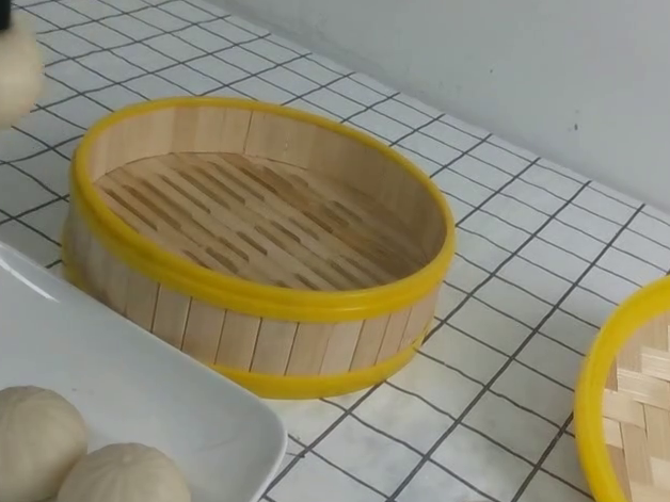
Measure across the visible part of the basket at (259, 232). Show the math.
Real size: about 22.4 cm
Edges: (87, 135), (426, 330)
Size in pixels = sqrt((426 - 87)^2 + (330 - 135)^2) = 391 px
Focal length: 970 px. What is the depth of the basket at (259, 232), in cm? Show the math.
Depth = focal length * real size / size in pixels = 970 * 22.4 / 391 = 55.6 cm
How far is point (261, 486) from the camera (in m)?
0.425
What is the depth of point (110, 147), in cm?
57.8
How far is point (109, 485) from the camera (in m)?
0.379
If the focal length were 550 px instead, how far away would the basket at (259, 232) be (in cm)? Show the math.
Depth = focal length * real size / size in pixels = 550 * 22.4 / 391 = 31.5 cm
